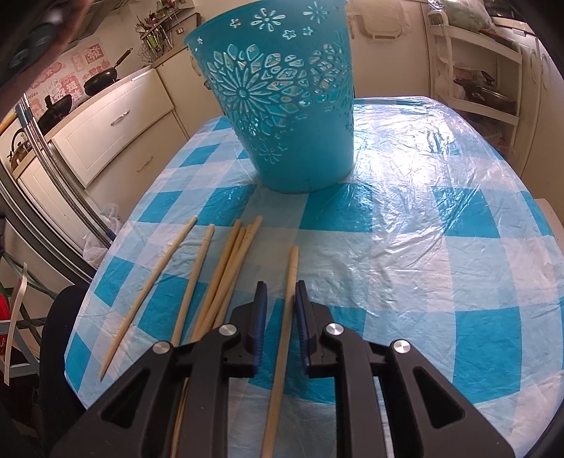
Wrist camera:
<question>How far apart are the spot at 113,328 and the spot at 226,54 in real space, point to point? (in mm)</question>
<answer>236 millimetres or so.</answer>
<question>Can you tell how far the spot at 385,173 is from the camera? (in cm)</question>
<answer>Around 17.6 centimetres.</answer>
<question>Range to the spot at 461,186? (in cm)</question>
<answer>The camera is 14.0 centimetres from the spot at 461,186.</answer>
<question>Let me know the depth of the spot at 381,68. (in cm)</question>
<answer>It's roughly 63.6 centimetres from the lens.</answer>
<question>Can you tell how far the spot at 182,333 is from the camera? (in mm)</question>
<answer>I'd estimate 129 millimetres.</answer>
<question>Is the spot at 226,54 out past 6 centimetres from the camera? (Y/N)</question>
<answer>Y</answer>
